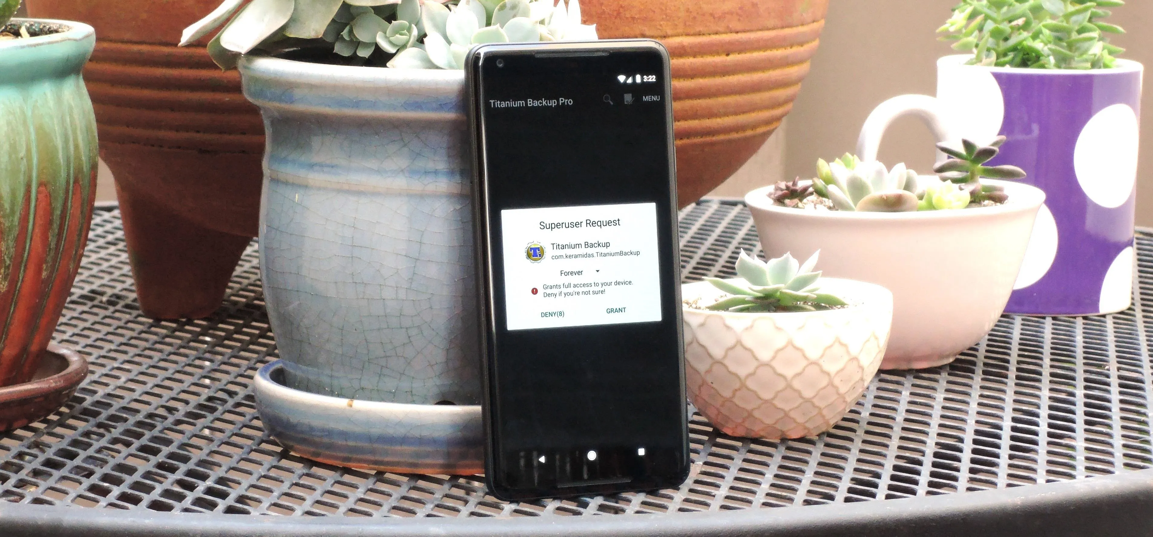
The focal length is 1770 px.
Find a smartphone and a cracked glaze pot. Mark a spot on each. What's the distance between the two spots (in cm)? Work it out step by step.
Smartphone: at (576, 269), depth ≈ 63.8 cm
Cracked glaze pot: at (367, 229), depth ≈ 64.1 cm
Difference in the image plane ≈ 7.7 cm
Depth difference = 64.1 - 63.8 = 0.3 cm
Total distance = √(difference in the image plane² + depth difference²) = √(7.7² + 0.3²) = 7.7 cm
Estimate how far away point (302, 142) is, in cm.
65.6
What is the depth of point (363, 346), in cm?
65.3
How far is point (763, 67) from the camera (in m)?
0.819
